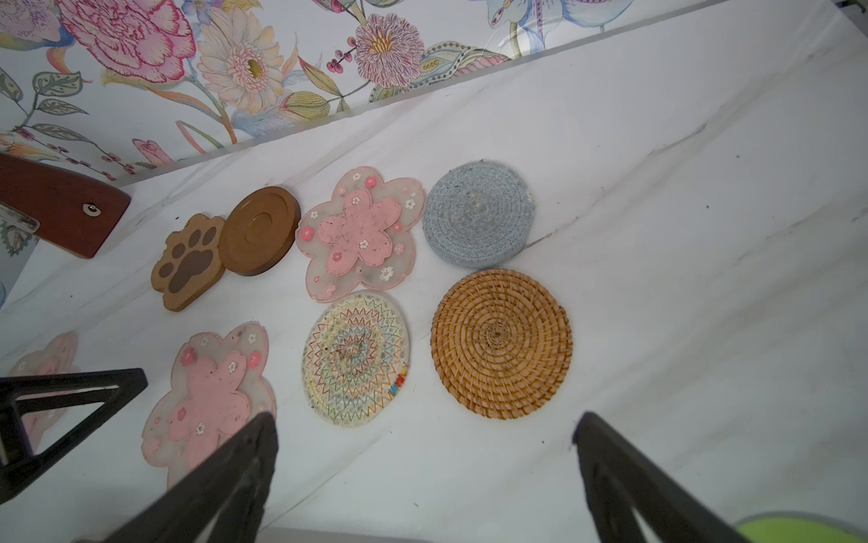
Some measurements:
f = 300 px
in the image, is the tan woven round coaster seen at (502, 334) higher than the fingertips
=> Yep.
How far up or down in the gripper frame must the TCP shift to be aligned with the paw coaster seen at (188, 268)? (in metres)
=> For the arm to point straight at the paw coaster seen at (188, 268), its up/down shift in the end effector's frame is 0.096 metres down.
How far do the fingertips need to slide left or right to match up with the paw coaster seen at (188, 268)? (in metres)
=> 0.290 metres to the left.
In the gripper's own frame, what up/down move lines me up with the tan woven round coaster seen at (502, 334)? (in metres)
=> For the arm to point straight at the tan woven round coaster seen at (502, 334), its up/down shift in gripper coordinates is 0.070 metres down.
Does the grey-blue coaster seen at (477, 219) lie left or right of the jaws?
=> Confirmed: right.
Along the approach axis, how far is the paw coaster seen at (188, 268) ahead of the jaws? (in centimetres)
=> The paw coaster seen at (188, 268) is 27.5 centimetres ahead.
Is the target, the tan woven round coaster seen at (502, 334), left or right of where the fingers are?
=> From what I can see, right.
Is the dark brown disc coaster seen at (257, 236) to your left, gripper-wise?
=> yep
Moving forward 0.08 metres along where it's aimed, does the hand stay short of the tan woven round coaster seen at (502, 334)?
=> yep
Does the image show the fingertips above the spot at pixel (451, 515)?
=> Yep.
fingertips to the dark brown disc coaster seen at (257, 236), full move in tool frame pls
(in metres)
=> The hand-frame displacement from the fingertips to the dark brown disc coaster seen at (257, 236) is 0.192 metres to the left, 0.055 metres down and 0.275 metres forward.
